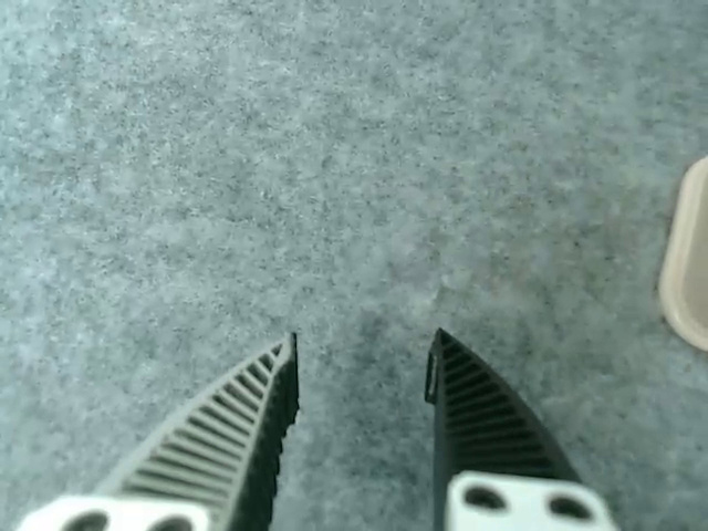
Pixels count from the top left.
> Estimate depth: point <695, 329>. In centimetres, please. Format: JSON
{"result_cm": 15.6}
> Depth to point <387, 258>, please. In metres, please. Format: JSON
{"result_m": 0.167}
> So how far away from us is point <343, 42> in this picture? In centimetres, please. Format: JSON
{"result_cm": 18.9}
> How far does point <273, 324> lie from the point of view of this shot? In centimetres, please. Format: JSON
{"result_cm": 16.2}
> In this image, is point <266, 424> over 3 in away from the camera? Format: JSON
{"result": true}
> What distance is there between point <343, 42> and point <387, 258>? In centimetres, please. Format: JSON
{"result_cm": 8.6}
